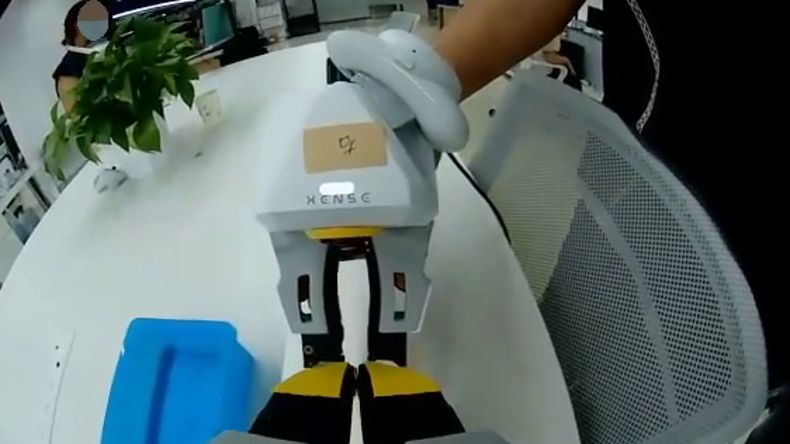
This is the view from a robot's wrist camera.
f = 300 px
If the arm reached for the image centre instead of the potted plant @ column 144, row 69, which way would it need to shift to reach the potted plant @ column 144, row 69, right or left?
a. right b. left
b

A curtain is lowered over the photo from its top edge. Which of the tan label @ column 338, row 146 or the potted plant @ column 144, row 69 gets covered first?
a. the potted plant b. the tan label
a

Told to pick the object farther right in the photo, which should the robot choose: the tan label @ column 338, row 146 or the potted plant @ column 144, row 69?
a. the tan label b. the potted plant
a

